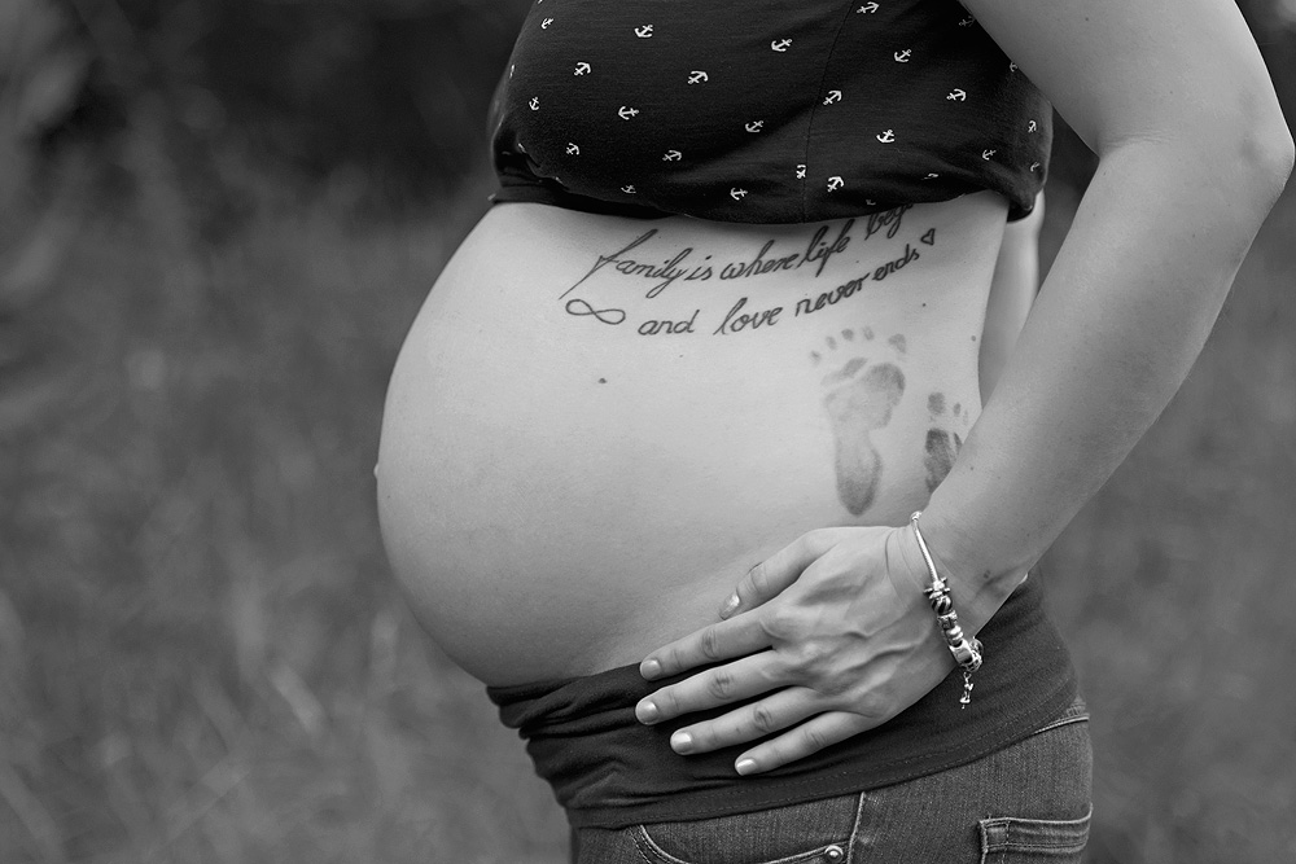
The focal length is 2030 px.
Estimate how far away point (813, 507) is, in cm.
97.5
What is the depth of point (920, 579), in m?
0.93
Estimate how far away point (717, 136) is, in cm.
98.9
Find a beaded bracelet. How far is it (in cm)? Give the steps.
Pixel: (950, 619)
Edge pixels: (914, 513), (971, 700)
Size in pixels = √((971 - 914)² + (700 - 513)²) = 195 px
Real size ≈ 9.0 cm
Distance = focal length × real size / size in pixels = 2030 × 9.0 / 195 = 93.7 cm
